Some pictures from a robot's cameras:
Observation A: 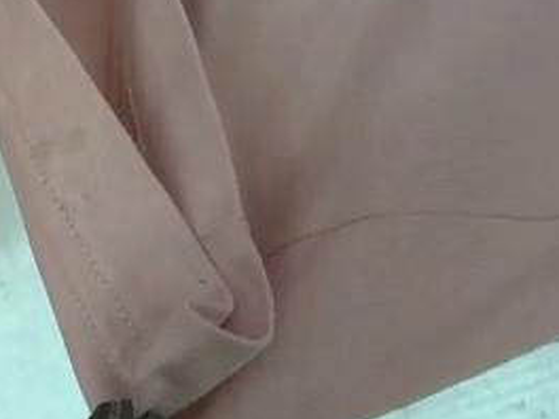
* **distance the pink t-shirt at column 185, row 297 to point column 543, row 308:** 107 millimeters
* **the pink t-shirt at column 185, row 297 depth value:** 209 millimeters
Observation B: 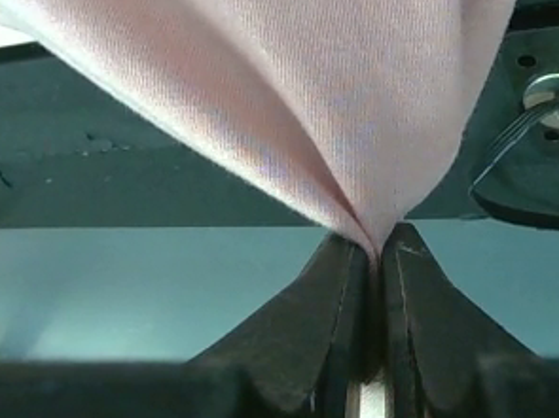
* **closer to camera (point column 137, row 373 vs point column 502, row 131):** point column 137, row 373
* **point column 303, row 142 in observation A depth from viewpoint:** 248 millimeters
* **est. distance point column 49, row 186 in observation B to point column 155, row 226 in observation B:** 64 millimeters
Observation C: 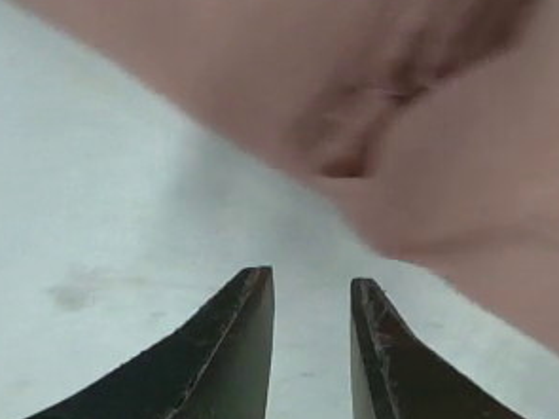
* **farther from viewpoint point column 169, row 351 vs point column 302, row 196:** point column 302, row 196
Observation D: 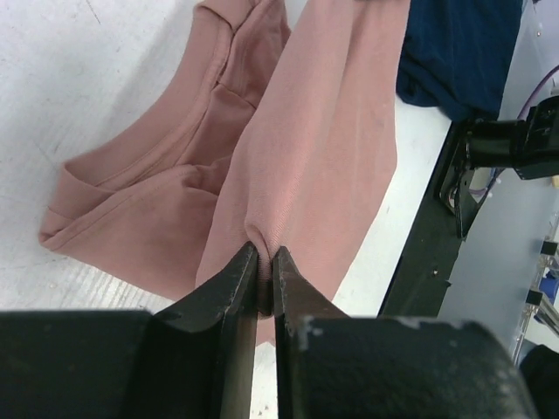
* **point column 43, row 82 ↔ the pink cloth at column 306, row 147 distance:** 149 millimeters
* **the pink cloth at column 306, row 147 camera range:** 153 millimeters
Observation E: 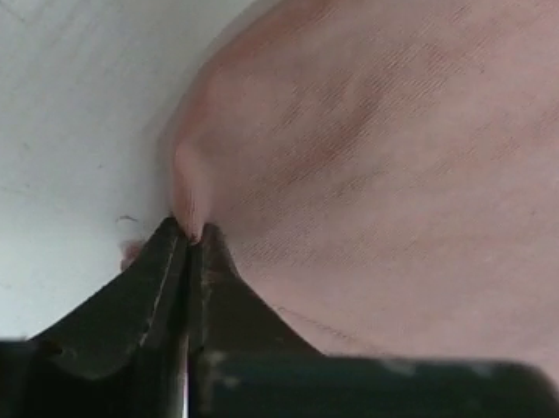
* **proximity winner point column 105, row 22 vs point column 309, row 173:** point column 105, row 22
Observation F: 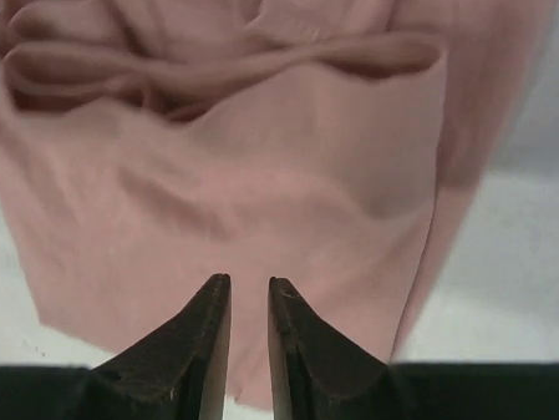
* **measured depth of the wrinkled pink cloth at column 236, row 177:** 191 millimeters
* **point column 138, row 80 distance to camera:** 186 millimeters
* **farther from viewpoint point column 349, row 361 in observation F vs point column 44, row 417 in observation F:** point column 349, row 361 in observation F
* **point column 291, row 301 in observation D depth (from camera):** 85 millimeters
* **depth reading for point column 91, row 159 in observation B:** 408 millimeters
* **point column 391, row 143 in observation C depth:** 224 millimeters
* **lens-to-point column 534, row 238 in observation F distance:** 175 millimeters
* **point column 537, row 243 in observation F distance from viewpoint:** 175 millimeters
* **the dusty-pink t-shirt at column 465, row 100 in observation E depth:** 129 millimeters
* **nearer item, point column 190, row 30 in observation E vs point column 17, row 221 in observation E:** point column 190, row 30 in observation E
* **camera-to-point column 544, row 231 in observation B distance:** 331 millimeters
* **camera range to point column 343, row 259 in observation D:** 292 millimeters
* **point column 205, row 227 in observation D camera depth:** 240 millimeters
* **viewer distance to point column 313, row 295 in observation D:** 89 millimeters
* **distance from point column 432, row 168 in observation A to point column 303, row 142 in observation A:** 37 millimeters
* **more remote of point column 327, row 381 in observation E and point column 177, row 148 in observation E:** point column 177, row 148 in observation E
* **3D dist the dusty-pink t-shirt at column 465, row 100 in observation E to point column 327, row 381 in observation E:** 107 millimeters
